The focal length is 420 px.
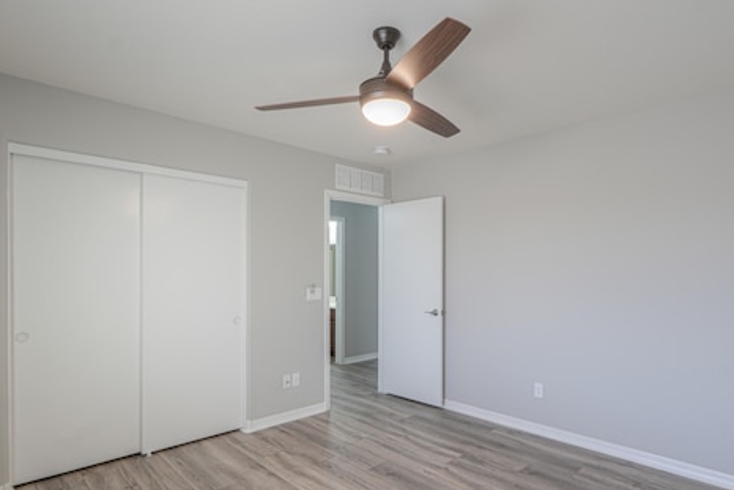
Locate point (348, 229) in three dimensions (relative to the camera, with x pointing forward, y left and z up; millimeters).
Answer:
(6246, 257, 203)

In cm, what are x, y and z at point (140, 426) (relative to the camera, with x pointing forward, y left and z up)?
(312, 169, -137)

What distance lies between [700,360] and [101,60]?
13.6ft

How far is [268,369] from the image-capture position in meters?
3.76

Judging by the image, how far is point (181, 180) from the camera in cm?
342

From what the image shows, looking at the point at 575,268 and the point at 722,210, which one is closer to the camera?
the point at 722,210

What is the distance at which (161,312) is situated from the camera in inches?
128

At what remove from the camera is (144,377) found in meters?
3.15

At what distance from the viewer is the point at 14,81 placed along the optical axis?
2777 mm

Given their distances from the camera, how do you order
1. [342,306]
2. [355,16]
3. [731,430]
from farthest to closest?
[342,306]
[731,430]
[355,16]

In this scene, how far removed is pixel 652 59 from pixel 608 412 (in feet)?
7.98

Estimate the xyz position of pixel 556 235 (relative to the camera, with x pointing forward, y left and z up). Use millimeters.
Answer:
(3440, -1586, 66)

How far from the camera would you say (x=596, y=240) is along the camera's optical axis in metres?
3.22

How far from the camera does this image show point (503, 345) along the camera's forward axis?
12.2ft

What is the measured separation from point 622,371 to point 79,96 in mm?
4309

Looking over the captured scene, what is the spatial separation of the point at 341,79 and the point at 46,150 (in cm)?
195

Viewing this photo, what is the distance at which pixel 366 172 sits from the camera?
4.61 metres

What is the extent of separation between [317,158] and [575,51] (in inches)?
98.5

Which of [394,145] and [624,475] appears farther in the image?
[394,145]

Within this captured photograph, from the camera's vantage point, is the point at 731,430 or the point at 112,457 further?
the point at 112,457

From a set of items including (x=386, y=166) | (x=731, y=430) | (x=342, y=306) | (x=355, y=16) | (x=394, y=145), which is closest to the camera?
(x=355, y=16)

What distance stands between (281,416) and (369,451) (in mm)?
1030

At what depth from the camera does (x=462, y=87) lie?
8.97ft
